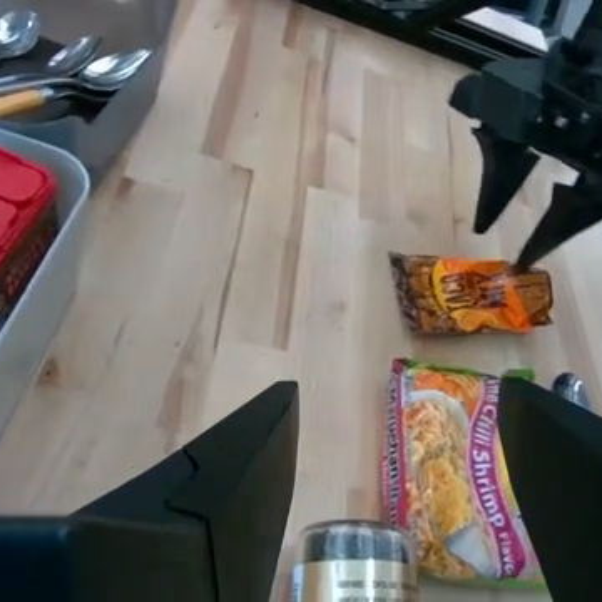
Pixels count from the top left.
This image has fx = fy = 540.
Operator: In what sideways direction, relative to this photo, does the orange handle at pixel [7, 106] have to be moved to line up with the gripper?
Robot: right
Operator: Is 490 millimetres of forward travel too little to carry the fingertips to the point where they line up with the spoon at pixel [15, 32]? Answer yes or no.
Robot: No
Operator: Keeping the gripper fixed, which way in the image must the spoon at pixel [15, 32] be moved to line up with it: left or right?
Robot: right
Operator: If the gripper has to reach the spoon at pixel [15, 32], which way should it move vertically in the image, up or down?
Robot: up
